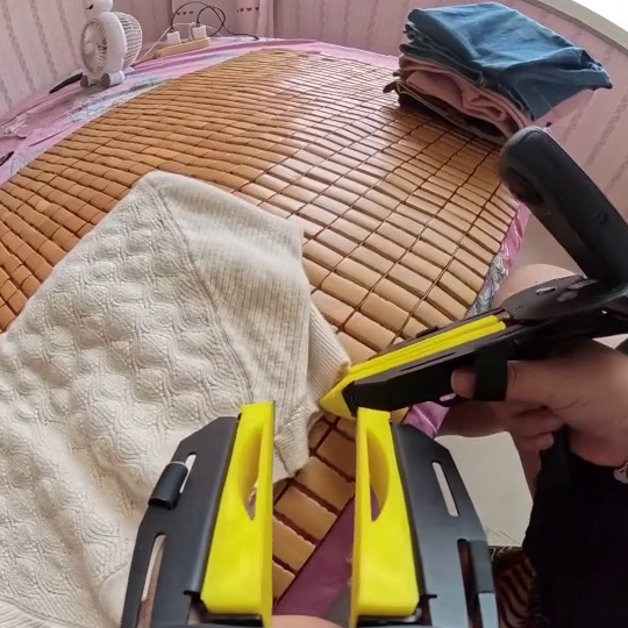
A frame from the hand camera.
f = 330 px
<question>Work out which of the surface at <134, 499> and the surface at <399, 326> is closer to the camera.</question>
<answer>surface at <134, 499></answer>
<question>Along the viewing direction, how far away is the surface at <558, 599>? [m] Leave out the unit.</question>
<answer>0.165</answer>
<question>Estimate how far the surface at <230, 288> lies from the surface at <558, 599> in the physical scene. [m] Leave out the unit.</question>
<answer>0.431</answer>
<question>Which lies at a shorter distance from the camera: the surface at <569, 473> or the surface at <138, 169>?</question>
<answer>surface at <569, 473></answer>
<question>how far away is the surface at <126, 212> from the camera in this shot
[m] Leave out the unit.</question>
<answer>0.324</answer>
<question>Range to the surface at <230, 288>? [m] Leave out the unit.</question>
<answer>0.307</answer>
